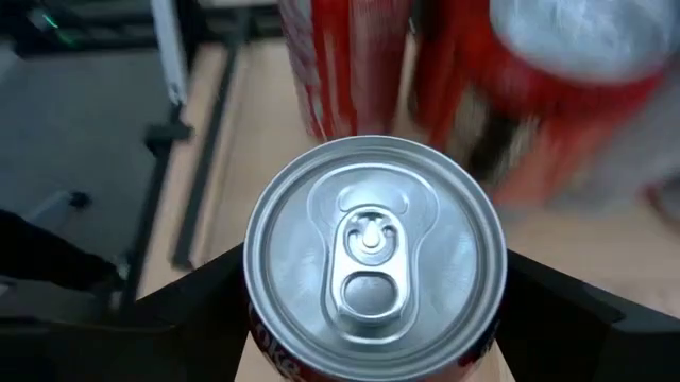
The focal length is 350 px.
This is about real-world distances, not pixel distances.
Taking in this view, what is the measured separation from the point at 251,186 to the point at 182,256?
0.219ft

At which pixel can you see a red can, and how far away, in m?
(374,264), 0.078 m

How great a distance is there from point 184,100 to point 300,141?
0.296m

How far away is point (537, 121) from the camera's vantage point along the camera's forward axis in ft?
0.392

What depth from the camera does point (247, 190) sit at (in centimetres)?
23.1

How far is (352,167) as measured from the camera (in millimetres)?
92

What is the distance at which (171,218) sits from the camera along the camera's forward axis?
1.263 ft

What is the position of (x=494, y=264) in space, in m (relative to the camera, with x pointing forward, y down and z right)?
(0.079, 0.016, 0.036)

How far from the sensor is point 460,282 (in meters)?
0.077

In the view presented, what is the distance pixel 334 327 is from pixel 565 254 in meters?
0.184

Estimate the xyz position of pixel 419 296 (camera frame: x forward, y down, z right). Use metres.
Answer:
(0.077, 0.023, 0.018)

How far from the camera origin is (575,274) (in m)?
0.194

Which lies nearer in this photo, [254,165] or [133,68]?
[254,165]

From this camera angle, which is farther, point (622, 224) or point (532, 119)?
point (622, 224)

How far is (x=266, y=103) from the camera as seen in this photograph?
0.873 ft

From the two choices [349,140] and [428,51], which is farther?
[428,51]

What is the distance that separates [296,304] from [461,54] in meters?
0.108

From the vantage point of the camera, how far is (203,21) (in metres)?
0.498
